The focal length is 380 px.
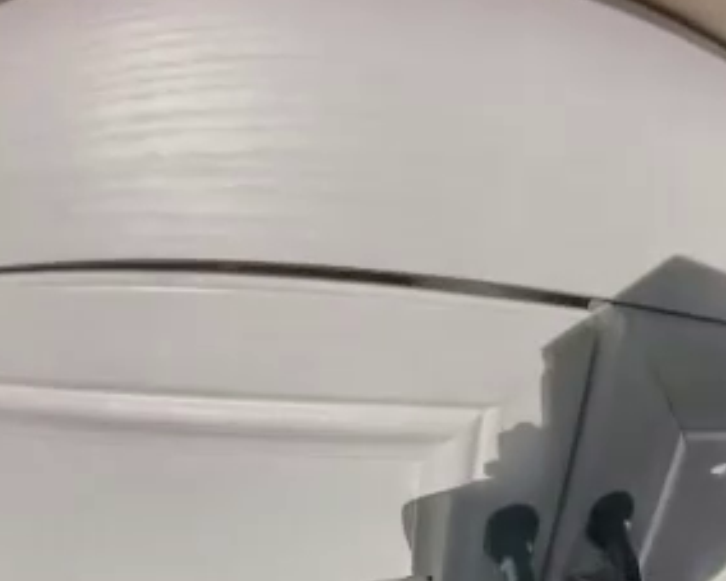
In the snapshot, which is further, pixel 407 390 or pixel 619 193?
pixel 407 390

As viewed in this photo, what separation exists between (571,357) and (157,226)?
0.126m

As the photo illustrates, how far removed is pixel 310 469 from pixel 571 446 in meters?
0.082

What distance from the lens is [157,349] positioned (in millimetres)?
119

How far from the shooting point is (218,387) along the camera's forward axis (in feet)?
0.377

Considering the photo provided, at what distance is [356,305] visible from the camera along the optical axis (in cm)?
11.0

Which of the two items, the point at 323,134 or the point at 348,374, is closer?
the point at 323,134

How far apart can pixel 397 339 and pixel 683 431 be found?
10.0 cm

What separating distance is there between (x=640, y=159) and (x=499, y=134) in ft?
0.124

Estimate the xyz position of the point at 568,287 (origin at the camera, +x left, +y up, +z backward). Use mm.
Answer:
(-51, 3, -89)

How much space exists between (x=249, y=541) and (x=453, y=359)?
91 millimetres

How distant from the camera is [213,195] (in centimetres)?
9.7

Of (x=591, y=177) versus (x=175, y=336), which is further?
(x=175, y=336)

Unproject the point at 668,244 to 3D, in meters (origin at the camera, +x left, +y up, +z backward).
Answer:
(-0.080, 0.017, -0.085)

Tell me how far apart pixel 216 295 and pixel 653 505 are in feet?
0.522

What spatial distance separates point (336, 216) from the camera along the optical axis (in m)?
0.093

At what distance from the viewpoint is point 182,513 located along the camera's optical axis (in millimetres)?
119

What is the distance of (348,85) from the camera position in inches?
3.42

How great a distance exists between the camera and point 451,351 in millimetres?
106

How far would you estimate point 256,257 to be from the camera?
0.376 feet

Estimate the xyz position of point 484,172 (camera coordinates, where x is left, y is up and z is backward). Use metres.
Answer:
(-0.026, 0.028, -0.087)
